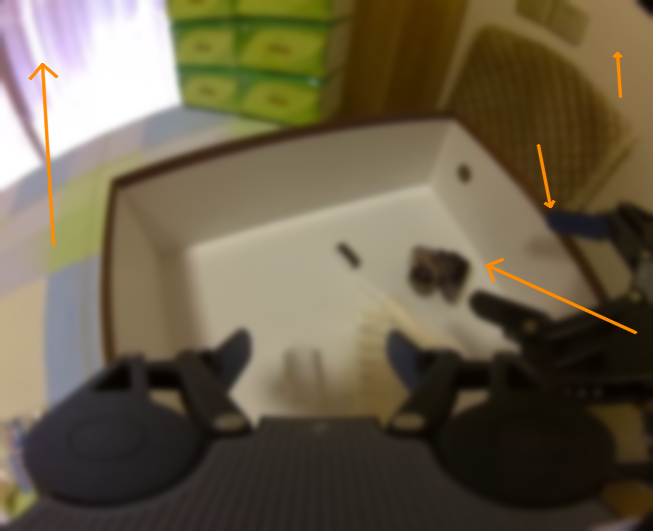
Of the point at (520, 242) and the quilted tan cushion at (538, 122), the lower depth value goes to the point at (520, 242).
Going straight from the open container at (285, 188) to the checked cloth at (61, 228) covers 32 centimeters.
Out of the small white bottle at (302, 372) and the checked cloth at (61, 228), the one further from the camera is the checked cloth.
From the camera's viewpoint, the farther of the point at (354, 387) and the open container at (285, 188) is the open container at (285, 188).
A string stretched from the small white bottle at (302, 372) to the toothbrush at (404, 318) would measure 10 centimeters.
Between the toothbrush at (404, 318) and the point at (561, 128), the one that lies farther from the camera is the point at (561, 128).
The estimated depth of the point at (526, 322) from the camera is 12 centimeters.
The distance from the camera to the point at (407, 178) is 34 centimeters.
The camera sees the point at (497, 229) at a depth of 28 centimeters.
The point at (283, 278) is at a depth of 29 centimeters.
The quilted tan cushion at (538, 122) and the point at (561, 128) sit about 5 centimeters from each other.
